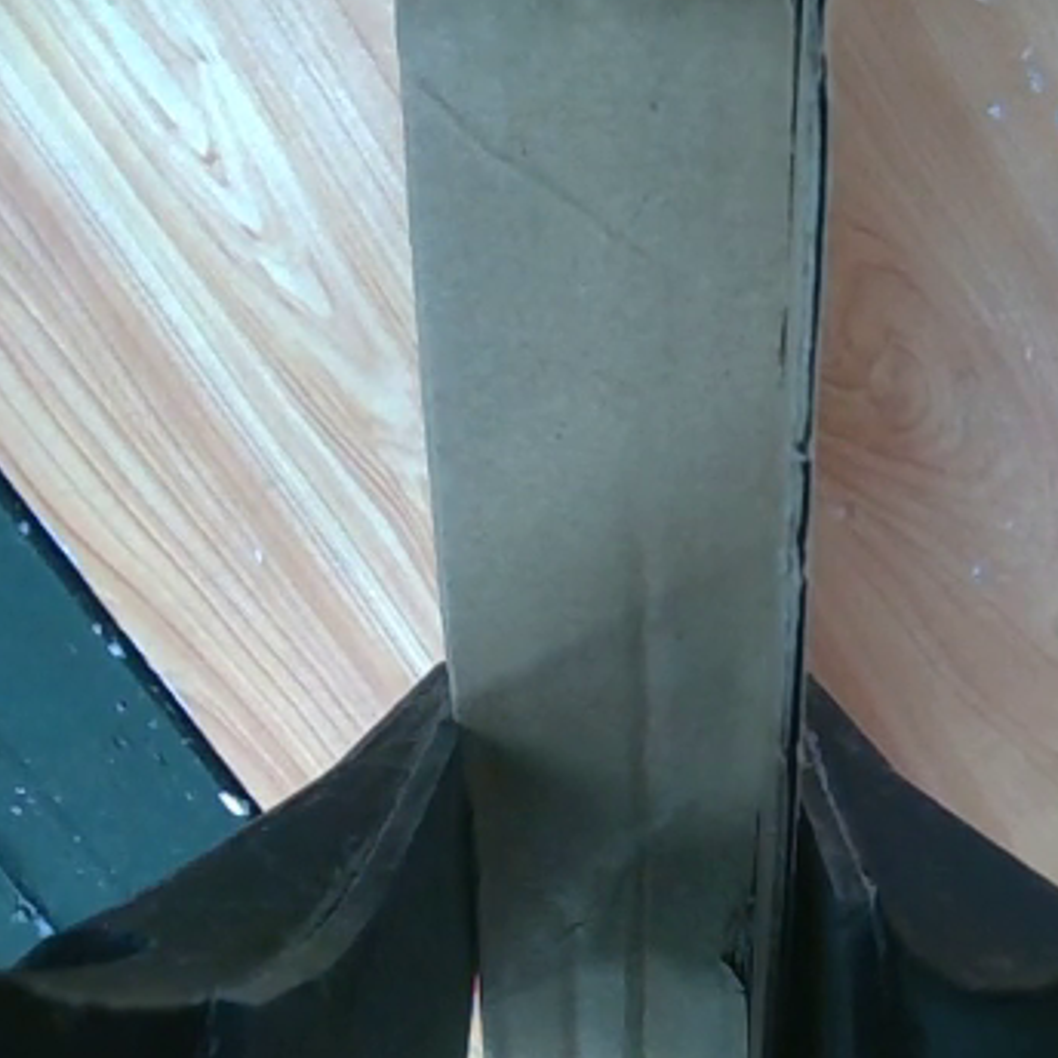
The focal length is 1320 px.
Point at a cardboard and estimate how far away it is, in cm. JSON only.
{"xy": [607, 35], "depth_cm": 9.4}
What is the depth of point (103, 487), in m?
0.271
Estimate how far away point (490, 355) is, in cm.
10.5
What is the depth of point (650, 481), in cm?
10.8
